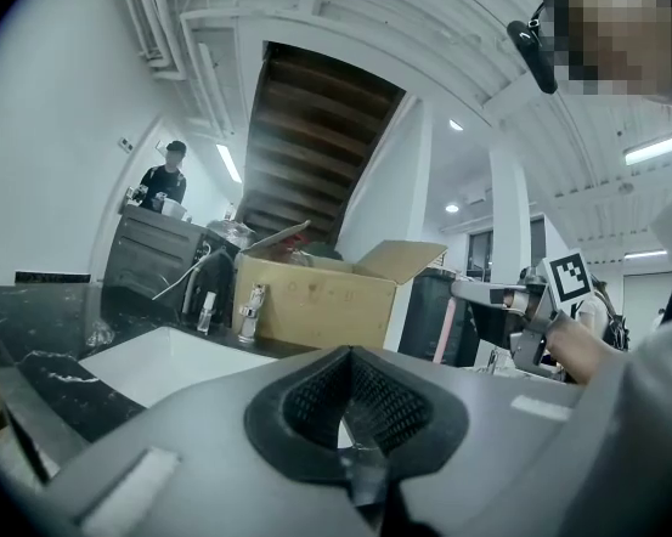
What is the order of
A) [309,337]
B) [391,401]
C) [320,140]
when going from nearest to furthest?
[391,401] < [309,337] < [320,140]

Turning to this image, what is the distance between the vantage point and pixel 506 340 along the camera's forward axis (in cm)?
18.5

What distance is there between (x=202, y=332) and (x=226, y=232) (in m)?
1.35

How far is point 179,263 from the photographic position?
661 millimetres

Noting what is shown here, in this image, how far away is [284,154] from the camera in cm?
166.8

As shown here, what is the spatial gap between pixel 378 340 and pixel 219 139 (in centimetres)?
302.1

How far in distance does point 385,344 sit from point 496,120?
6.751ft

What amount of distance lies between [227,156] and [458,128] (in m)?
2.98

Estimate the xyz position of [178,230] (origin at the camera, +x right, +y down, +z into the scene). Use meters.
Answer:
(-0.696, -0.161, 0.664)

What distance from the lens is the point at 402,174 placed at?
1161mm

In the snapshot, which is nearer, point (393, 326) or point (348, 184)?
point (393, 326)

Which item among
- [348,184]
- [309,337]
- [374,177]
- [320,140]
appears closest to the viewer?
[309,337]

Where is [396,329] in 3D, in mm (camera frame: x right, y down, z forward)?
(307, 317, 884)

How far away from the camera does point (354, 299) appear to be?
0.59 metres

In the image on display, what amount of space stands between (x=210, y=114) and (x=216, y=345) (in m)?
2.54

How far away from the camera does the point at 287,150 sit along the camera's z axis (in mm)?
1636

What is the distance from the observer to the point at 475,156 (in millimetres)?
1434

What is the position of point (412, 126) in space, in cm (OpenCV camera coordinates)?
(60.0, -113.6, 116.3)

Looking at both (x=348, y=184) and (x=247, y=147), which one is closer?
(x=247, y=147)

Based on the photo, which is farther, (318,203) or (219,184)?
(219,184)

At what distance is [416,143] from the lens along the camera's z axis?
1055 mm

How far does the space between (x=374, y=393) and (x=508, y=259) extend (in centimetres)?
153.6

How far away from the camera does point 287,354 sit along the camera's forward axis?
487mm
